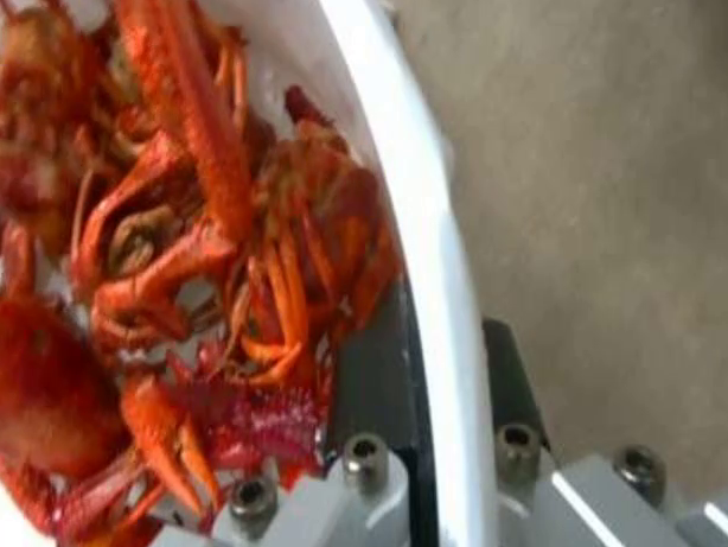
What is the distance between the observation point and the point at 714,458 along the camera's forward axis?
2.795 ft

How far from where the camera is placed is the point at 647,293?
0.904 m

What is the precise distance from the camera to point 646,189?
2.936ft

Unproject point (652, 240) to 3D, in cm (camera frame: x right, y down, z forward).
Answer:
(45.0, -3.9, 89.5)

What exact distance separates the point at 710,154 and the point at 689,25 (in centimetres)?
14.8

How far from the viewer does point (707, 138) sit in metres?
0.829

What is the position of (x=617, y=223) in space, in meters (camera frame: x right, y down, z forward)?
(0.407, -0.060, 0.924)

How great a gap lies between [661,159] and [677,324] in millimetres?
191

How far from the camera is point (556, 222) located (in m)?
0.942

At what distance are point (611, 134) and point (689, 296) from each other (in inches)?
8.58

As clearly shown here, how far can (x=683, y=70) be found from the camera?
849 millimetres

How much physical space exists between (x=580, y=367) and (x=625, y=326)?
0.085 m

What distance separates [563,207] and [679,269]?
0.184 metres

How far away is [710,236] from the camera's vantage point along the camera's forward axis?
0.833 meters

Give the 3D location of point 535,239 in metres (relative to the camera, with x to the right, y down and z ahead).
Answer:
(0.282, -0.042, 0.947)

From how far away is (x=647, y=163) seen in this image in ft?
2.934

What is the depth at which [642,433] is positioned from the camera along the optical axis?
90.2cm
